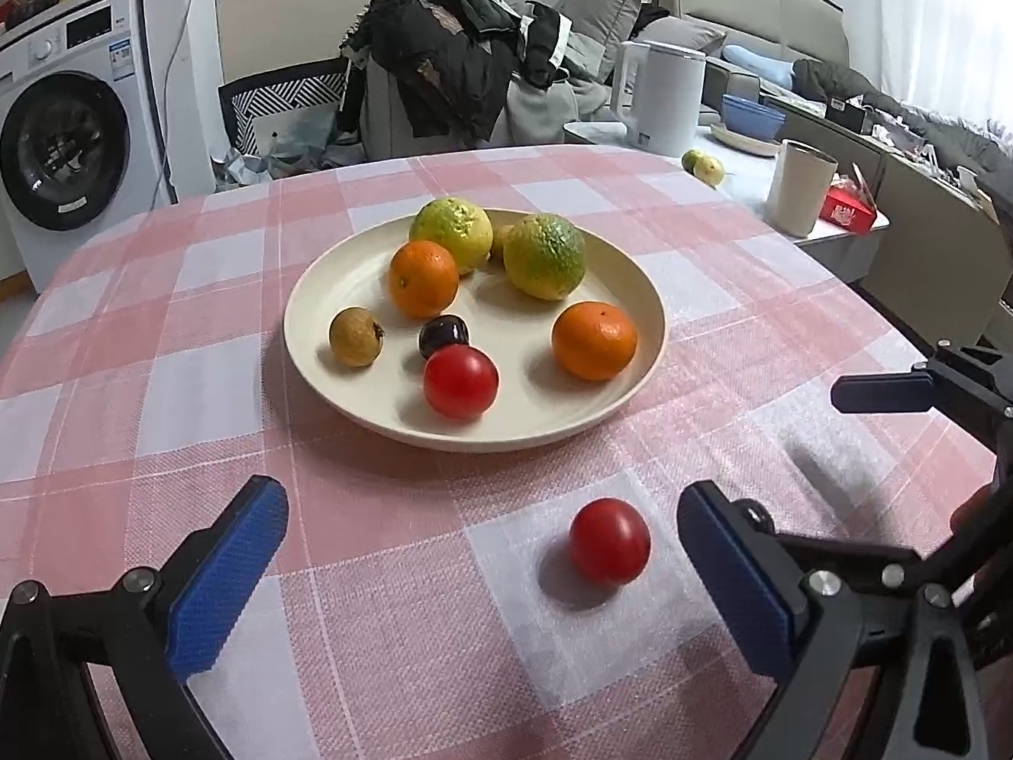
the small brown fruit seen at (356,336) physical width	0.026 m
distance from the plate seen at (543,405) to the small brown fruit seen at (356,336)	0.092 m
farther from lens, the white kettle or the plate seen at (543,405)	the white kettle
